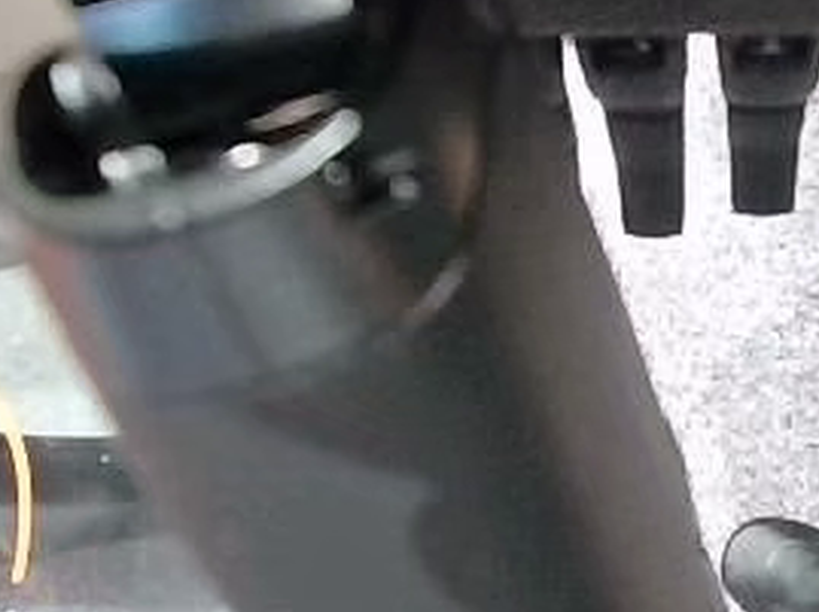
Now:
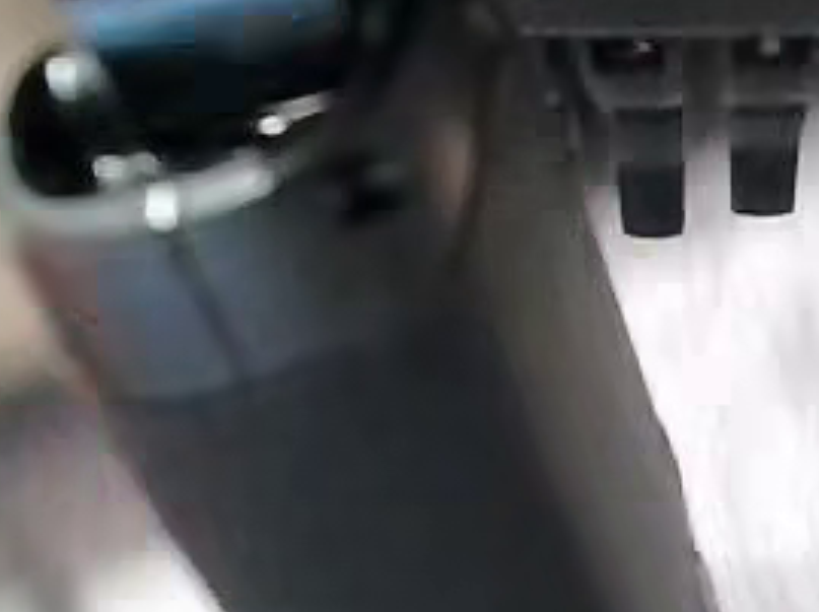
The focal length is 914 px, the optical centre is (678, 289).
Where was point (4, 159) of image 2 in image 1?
on the gripper
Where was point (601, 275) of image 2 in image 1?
on the gripper
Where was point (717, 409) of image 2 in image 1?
hidden
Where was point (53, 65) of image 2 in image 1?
on the gripper
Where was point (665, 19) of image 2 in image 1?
on the gripper
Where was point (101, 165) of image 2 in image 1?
on the gripper
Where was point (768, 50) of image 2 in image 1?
on the gripper
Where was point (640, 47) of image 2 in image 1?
on the gripper
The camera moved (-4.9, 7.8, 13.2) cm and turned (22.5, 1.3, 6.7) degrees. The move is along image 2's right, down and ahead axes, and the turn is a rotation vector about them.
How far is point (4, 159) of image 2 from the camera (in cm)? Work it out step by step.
Same point in image 1: it moves with the camera, so can't triangulate
Depth by eye ≈ 5.2 cm
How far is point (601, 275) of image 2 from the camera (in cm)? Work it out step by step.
Same point in image 1: it moves with the camera, so can't triangulate
Depth by eye ≈ 7.8 cm
